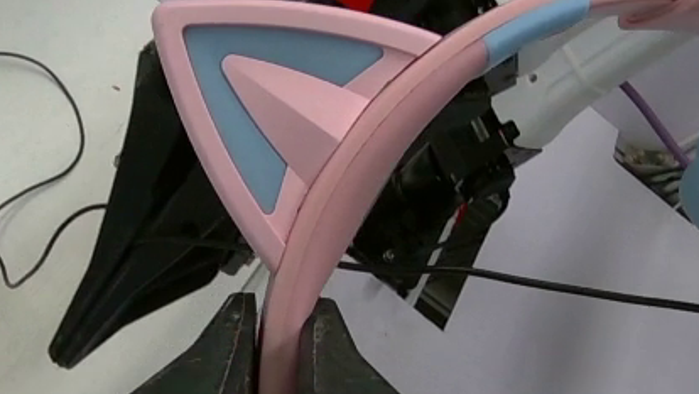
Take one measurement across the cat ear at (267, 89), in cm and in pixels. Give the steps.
Actual size ≈ 4.0 cm
Edges: (156, 10), (338, 141)
Size in the image = sqrt((338 - 156)^2 + (141 - 10)^2) = 224 px
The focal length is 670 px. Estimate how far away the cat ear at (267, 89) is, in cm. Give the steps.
Distance = focal length * actual size / size in the image = 670 * 4.0 / 224 = 12.0 cm
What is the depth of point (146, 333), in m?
0.47
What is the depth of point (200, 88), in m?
0.12
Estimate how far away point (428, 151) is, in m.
0.56
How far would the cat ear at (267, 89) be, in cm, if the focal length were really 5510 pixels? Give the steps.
Distance = focal length * actual size / size in the image = 5510 * 4.0 / 224 = 98.4 cm
